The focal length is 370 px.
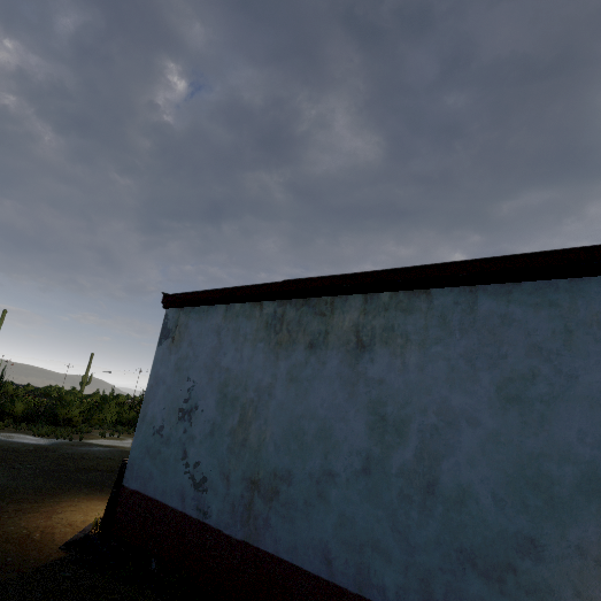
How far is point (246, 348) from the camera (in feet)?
17.9

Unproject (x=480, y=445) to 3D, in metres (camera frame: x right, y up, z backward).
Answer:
(1.65, -1.33, -3.27)

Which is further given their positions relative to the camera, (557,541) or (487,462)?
(487,462)

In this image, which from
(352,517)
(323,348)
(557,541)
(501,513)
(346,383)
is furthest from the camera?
(323,348)

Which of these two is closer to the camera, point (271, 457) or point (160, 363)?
point (271, 457)

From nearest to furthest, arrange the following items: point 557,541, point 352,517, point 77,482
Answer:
point 557,541 → point 352,517 → point 77,482

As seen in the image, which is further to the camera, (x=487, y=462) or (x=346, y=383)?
(x=346, y=383)

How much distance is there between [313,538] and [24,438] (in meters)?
19.6

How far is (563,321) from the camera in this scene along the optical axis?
3.25 m

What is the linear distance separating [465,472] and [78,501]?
26.8 feet

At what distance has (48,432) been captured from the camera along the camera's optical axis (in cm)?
1904

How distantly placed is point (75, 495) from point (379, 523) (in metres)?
7.93

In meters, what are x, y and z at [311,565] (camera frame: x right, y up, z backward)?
(0.12, -2.87, -3.77)

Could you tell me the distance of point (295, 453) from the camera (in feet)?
14.3

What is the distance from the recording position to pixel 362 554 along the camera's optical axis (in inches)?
139

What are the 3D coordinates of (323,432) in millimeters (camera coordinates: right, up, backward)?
(272, -1571, -4235)

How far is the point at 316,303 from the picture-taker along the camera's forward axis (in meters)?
4.95

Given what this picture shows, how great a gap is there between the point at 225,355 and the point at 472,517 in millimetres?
3841

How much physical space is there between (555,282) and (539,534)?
2.17 m

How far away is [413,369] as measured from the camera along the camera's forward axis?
388 centimetres

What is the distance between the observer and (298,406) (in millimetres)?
4568

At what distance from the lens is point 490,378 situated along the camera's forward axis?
135 inches

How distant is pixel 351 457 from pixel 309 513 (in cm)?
81
